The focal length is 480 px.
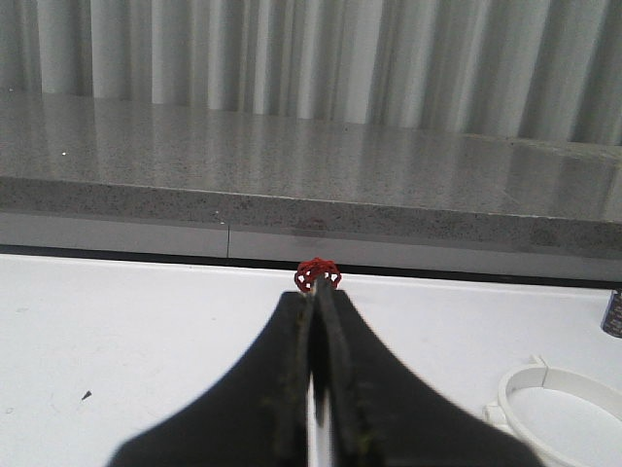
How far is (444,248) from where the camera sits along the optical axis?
0.608 metres

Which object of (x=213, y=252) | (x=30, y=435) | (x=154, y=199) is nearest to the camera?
(x=30, y=435)

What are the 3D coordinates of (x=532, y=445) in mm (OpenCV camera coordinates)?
(158, 167, 345)

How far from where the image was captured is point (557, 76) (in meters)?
1.120

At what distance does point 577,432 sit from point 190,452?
1.383ft

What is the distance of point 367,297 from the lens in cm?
55.4

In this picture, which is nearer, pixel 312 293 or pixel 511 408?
pixel 312 293

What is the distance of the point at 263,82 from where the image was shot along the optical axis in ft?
3.487

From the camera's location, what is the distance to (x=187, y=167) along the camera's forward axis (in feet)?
2.081

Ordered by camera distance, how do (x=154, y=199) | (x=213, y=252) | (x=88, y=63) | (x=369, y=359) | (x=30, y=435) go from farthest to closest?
1. (x=88, y=63)
2. (x=213, y=252)
3. (x=154, y=199)
4. (x=30, y=435)
5. (x=369, y=359)

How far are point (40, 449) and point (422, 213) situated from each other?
0.425 meters

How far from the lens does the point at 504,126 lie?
1142 mm

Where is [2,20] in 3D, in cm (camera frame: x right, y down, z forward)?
(-67.0, -41.4, 103.8)

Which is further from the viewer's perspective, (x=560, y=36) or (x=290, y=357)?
(x=560, y=36)

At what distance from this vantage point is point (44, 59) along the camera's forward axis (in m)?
1.049

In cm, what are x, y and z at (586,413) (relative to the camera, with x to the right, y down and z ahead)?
(23.1, 17.0, 40.4)

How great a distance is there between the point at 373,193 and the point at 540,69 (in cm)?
73.3

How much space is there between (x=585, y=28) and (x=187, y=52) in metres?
0.884

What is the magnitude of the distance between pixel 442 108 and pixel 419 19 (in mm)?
212

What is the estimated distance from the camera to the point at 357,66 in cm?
107.9

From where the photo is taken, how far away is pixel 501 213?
0.570 m

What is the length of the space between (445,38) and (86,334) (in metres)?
0.964

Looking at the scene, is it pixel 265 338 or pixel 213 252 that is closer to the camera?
pixel 265 338
